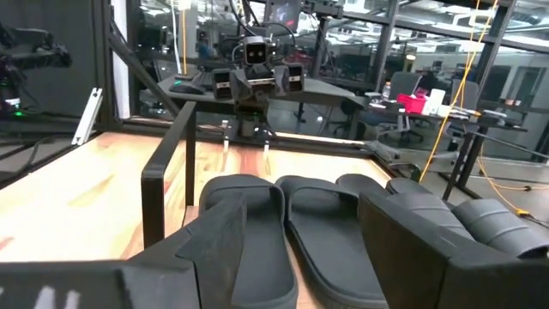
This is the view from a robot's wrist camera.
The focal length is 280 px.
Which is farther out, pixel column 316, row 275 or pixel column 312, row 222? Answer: pixel column 312, row 222
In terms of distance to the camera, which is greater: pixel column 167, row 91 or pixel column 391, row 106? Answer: pixel column 391, row 106
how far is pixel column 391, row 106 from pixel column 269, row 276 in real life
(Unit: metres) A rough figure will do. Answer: 2.60 m
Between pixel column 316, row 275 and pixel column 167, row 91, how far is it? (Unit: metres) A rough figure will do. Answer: 0.94 m
